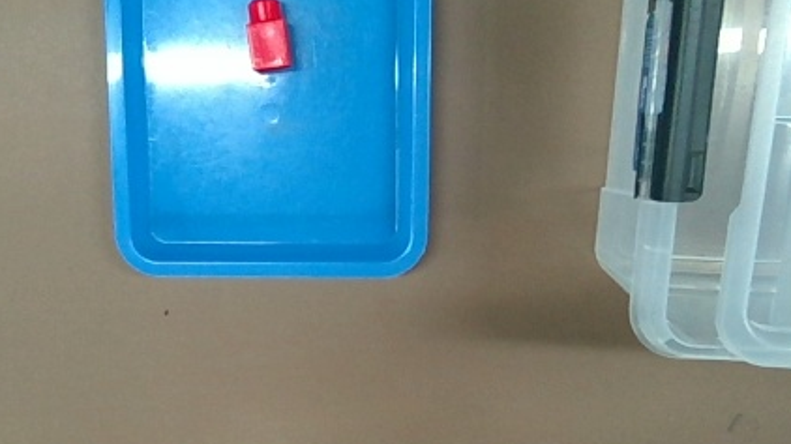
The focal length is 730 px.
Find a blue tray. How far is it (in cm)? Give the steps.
Pixel: (246, 171)
Opposite edges: (107, 68), (428, 68)
Span in pixels = 428 - 107 = 321 px
Actual span: about 26.2 cm
Depth = focal length * actual span / span in pixels = 730 * 26.2 / 321 = 59.6 cm
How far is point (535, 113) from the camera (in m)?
0.61
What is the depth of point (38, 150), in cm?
63.7
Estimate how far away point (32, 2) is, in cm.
61.5
